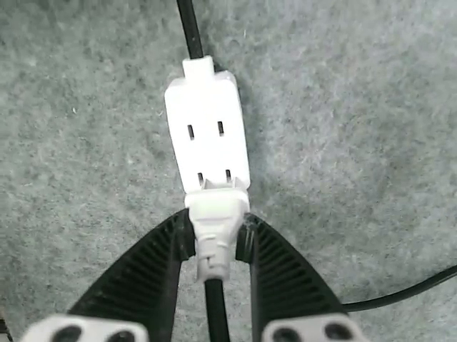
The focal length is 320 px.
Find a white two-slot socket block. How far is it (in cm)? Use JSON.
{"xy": [202, 100], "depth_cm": 12.3}
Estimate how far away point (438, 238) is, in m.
0.175
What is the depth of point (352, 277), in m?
0.188
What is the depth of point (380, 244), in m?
0.178
